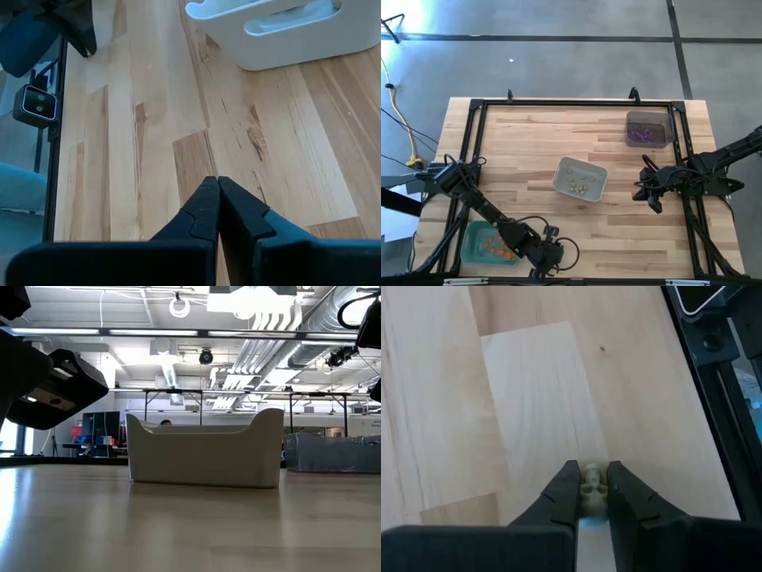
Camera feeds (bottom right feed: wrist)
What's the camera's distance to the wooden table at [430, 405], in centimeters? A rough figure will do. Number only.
9

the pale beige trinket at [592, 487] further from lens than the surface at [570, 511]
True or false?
True

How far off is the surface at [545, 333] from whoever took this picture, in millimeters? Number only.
97

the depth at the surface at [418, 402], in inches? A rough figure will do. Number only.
4

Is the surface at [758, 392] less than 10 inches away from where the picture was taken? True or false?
True

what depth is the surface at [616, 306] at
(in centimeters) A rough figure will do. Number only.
10

